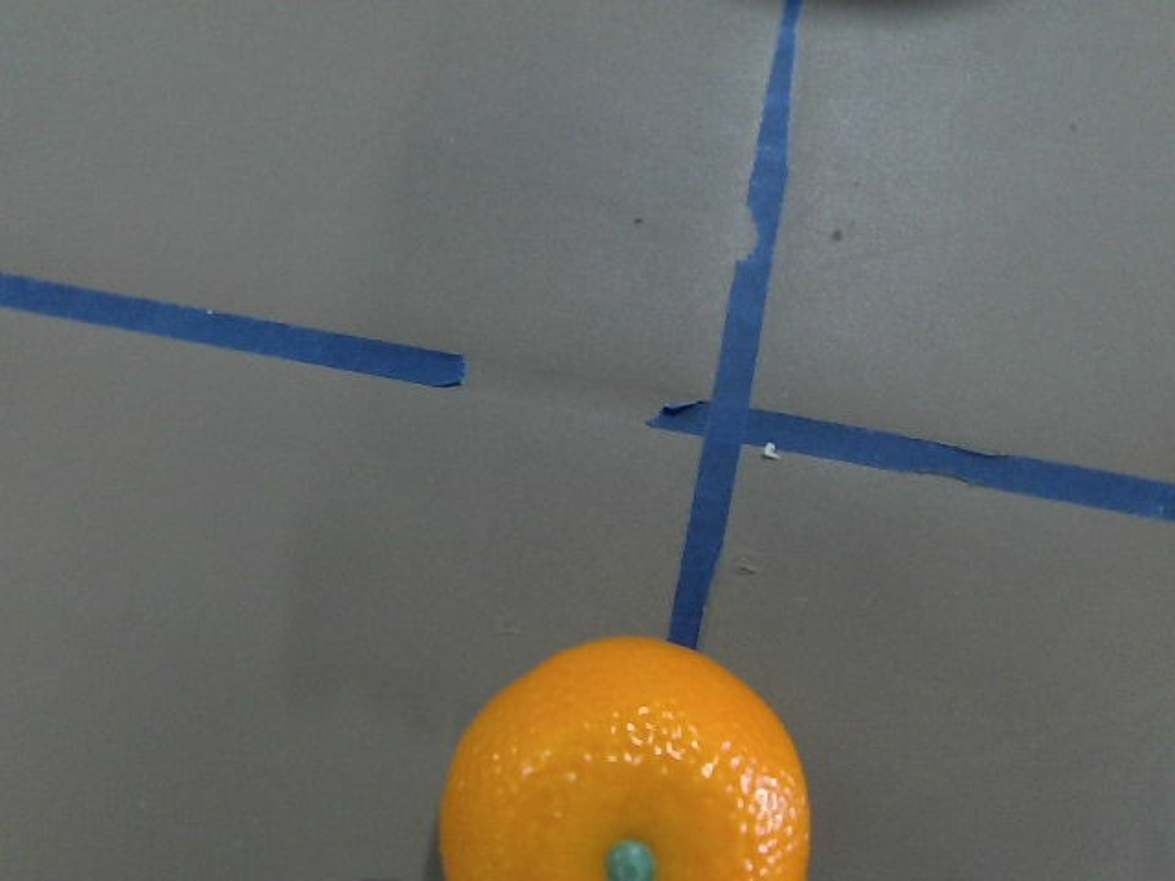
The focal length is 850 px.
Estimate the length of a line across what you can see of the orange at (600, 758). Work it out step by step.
Physical size ≈ 7.1 cm
Edges: (454, 758), (797, 758)
Apparent size = 797 - 454 = 343 px
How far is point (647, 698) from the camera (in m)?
0.17
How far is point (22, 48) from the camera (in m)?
0.26
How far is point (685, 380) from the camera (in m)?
0.23
